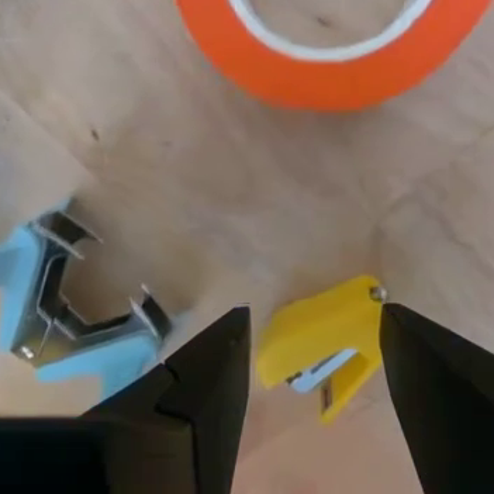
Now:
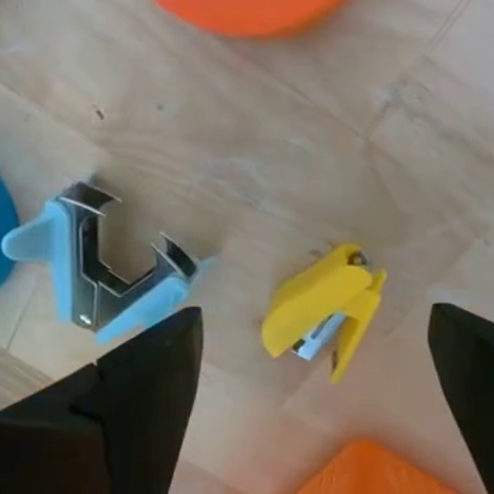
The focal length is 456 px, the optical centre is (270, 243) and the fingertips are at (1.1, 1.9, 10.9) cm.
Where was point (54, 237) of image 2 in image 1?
[15, 266]
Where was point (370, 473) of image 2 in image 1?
out of view
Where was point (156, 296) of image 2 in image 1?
[120, 352]
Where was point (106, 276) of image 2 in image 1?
[63, 312]
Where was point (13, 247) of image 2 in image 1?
out of view
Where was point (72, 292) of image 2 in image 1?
[20, 323]
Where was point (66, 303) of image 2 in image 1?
[10, 332]
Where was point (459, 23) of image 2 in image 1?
[492, 138]
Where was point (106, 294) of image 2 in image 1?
[58, 334]
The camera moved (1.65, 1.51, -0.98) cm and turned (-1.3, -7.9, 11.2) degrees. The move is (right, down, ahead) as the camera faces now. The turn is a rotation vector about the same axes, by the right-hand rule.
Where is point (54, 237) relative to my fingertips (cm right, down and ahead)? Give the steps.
Match in image 1: (15, 266)
Lens distortion: small
With the camera's turn undone = (15, 266) rotated by (1.3, 7.9, -11.2) degrees = (100, 295)
Shift in y = 295 − 237 = 58 px
Pixels from centre = 295 − 243 = 52 px
Depth = (focal length × move down − pixels from centre × move ahead) / shift = (456 × 1.51 − 52 × (-0.98)) / 58 = (688.56 − (-50.96)) / 58 = 739.52 / 58 = 12.8 cm
Right of the camera = (x − centre x) × depth / focal length = (54 − 270) × 12.8 / 456 = -6.1 cm
Down from the camera = (y − centre y) × depth / focal length = (237 − 243) × 12.8 / 456 = -0.2 cm
Offset = (right, down, depth) − fingertips = (-6.1, -0.2, 12.8) − (1.1, 1.9, 10.9) = (-7.2, -2.1, 1.9) cm
Would closing now pinch that exact spot? no
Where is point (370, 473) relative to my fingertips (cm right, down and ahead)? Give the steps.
Match in image 1: out of view, so can't triangulate
Depth by eye ≈ 15.0 cm
Right of the camera = (x − centre x) × depth / focal length = (370 − 270) × 15.0 / 456 = 3.3 cm
Down from the camera = (y − centre y) × depth / focal length = (473 − 243) × 15.0 / 456 = 7.6 cm
Offset = (right, down, depth) − fingertips = (3.3, 7.6, 15.0) − (1.1, 1.9, 10.9) = (2.2, 5.7, 4.1) cm
Would closing now pinch that exact spot? no
